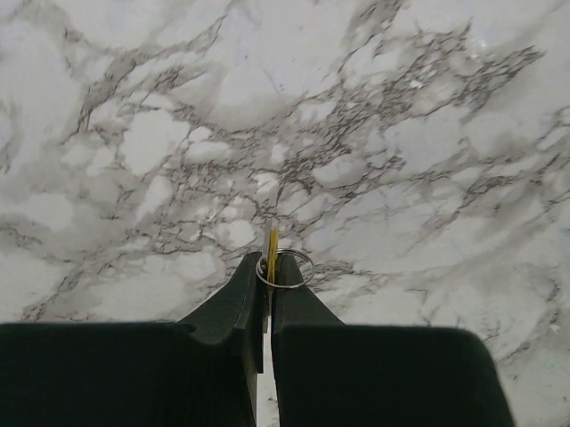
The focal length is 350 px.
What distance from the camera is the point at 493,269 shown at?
0.893 ft

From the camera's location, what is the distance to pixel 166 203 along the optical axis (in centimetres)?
27.3

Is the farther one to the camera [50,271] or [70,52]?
[50,271]

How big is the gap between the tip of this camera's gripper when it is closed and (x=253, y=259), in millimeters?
17

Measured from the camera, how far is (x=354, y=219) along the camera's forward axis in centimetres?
27.0

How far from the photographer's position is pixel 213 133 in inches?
10.40

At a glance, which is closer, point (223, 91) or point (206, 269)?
point (223, 91)

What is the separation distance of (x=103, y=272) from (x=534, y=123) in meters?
0.354

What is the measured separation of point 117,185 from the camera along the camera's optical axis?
0.895ft

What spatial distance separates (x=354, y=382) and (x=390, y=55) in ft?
0.874

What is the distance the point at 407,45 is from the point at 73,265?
0.311 metres

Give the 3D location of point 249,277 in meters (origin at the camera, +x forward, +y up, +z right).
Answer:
(0.112, -0.019, -0.012)

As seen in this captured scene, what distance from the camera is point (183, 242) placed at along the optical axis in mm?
278

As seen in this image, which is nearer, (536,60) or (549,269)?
(536,60)

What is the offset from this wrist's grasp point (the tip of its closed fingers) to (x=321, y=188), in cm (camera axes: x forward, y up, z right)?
(11.8, 4.2, 3.3)

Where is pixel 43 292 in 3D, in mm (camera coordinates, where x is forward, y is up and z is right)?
(288, -62, -204)

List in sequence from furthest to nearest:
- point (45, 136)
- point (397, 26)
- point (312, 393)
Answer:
point (45, 136) > point (397, 26) > point (312, 393)

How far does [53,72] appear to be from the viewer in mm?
262

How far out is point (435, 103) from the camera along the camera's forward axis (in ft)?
0.837

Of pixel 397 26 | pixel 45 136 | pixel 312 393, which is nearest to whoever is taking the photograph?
pixel 312 393

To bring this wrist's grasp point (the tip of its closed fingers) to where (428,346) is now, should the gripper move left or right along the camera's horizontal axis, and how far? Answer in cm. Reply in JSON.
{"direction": "right", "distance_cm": 2.0}

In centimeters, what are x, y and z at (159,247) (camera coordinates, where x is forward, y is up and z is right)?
(27.9, -2.4, -10.3)

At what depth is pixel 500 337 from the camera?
28.0 cm

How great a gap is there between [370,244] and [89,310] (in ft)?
0.780

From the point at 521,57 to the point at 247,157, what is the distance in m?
0.212

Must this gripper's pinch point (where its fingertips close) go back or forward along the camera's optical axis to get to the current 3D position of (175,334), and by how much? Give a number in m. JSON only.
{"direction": "back", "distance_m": 0.110}

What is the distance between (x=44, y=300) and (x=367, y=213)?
275mm
